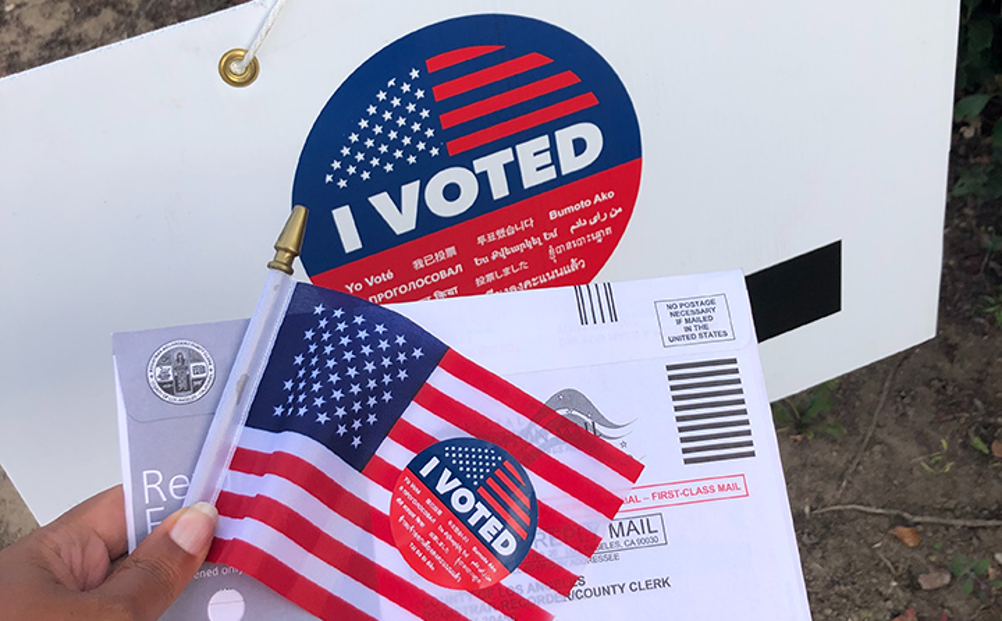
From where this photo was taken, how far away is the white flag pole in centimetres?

Around 41.4 cm.

